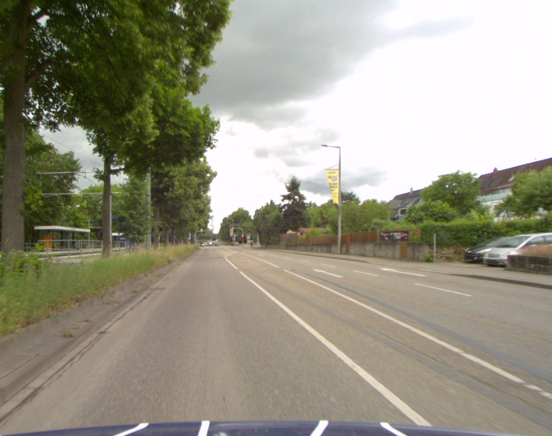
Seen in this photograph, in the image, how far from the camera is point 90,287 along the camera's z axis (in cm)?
699

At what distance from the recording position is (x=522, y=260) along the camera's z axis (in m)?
16.7

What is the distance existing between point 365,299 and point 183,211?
32925 mm

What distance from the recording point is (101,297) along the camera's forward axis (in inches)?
303

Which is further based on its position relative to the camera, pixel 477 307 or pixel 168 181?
pixel 168 181

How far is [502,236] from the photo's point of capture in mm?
25297

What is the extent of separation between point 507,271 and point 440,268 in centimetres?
333

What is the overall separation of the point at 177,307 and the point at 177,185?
70.7 ft

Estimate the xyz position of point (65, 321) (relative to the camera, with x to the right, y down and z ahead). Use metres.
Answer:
(-3.70, 1.79, 5.40)

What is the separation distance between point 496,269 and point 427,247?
5608 mm

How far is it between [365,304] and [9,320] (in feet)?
25.7

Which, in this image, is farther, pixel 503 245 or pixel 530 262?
pixel 503 245

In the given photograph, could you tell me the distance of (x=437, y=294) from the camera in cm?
1138

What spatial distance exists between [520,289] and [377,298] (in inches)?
213

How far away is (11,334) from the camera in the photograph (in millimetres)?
3913

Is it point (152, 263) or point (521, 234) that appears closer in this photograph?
point (152, 263)

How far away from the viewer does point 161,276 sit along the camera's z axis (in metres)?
15.3

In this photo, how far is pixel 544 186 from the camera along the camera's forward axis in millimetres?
29263

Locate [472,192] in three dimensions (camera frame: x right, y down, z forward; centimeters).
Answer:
(2892, -357, 6152)

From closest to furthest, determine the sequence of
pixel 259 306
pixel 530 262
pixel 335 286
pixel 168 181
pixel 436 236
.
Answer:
1. pixel 259 306
2. pixel 335 286
3. pixel 530 262
4. pixel 436 236
5. pixel 168 181

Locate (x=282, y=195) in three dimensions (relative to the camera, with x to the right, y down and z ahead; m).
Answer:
(0.38, -4.15, 68.00)

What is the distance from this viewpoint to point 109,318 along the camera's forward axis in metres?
6.72

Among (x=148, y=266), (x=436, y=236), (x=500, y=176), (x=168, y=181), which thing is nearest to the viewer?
(x=148, y=266)
